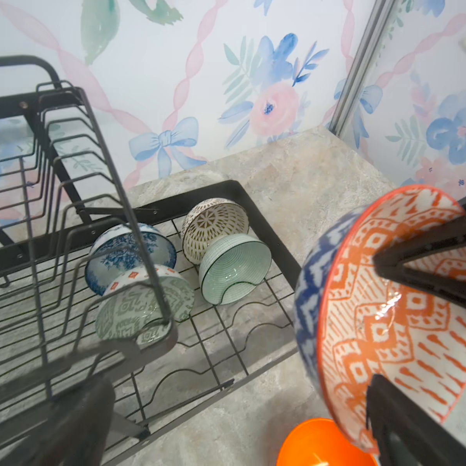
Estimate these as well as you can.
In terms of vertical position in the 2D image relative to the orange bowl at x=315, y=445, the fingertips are further up.
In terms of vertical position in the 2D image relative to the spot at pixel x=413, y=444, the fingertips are further up.
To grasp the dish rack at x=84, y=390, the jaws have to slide left.
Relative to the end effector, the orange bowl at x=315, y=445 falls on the right.
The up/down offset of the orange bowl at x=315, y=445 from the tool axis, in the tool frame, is 23.4 centimeters down.
